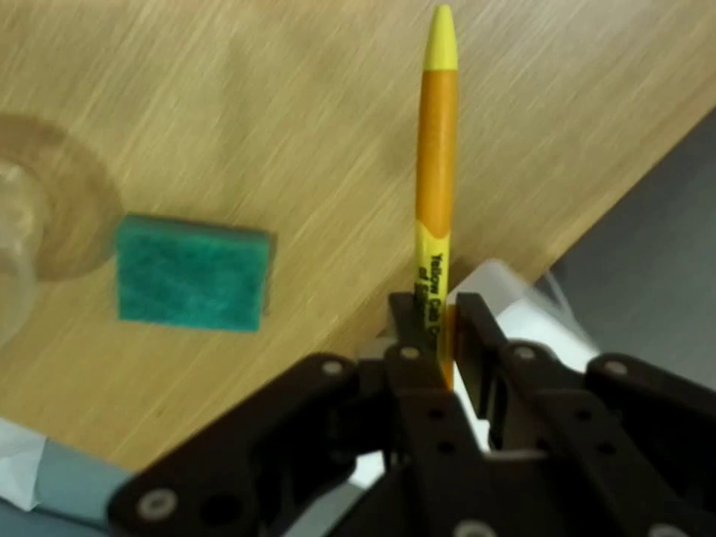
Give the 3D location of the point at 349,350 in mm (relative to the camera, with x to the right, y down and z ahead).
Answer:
(-6, 54, 357)

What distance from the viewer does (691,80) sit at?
11.73 inches

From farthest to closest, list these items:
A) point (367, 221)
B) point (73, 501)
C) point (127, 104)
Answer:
point (73, 501), point (367, 221), point (127, 104)

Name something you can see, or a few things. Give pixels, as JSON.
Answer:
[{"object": "yellow pen", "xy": [436, 150]}]

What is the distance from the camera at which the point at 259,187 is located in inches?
11.75

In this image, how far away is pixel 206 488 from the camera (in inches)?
3.35

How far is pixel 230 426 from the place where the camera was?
9.9cm

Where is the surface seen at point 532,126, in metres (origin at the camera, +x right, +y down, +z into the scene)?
(0.094, -0.077, 0.300)

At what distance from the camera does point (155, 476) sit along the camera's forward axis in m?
0.087

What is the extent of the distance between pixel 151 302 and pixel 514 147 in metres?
0.220

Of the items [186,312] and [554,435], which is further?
[186,312]

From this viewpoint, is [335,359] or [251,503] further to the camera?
[335,359]

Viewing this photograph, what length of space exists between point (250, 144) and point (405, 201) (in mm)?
91

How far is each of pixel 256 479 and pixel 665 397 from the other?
0.268ft

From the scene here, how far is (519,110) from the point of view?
0.968 feet

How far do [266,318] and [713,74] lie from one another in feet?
0.923

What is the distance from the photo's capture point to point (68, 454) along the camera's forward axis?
72.0 centimetres

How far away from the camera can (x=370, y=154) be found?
0.296 meters
